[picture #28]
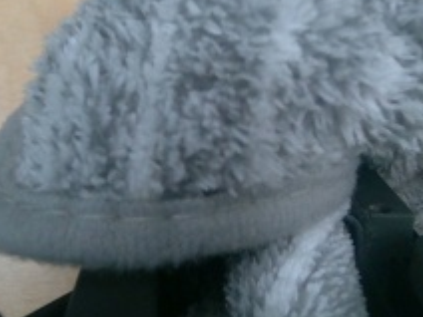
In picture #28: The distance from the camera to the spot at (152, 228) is 70 mm.
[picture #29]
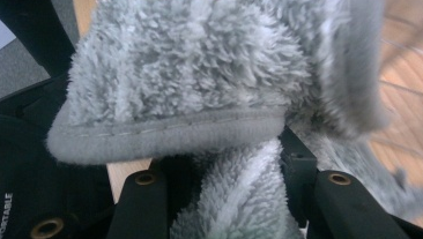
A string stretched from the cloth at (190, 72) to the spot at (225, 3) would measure 23 mm.
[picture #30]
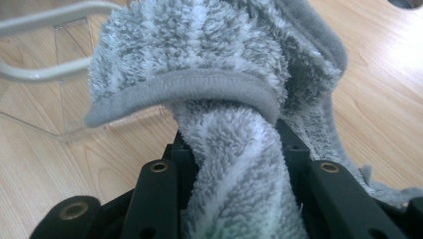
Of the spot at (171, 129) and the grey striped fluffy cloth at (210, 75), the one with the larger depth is the spot at (171, 129).
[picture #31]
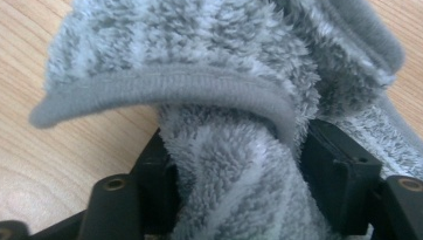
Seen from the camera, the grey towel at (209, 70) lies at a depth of 66 mm.
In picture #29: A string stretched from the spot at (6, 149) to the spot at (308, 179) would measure 257 mm.
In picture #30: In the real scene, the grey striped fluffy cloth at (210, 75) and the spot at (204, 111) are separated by 12 mm, point to point.
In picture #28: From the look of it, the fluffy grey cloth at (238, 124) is 72 mm from the camera.
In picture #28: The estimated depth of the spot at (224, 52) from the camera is 73 mm.
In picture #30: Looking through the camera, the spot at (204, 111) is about 73 mm away.
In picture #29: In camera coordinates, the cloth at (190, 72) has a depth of 69 mm.
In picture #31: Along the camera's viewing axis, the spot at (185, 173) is 73 mm out.
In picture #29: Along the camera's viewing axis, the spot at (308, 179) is 75 mm out.
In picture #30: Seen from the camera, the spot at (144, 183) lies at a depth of 65 mm.
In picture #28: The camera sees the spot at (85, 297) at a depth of 62 mm.
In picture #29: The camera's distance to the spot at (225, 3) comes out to 73 mm.
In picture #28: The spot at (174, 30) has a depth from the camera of 74 mm.
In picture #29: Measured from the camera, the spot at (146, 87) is 68 mm away.
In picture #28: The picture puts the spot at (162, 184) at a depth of 70 mm.
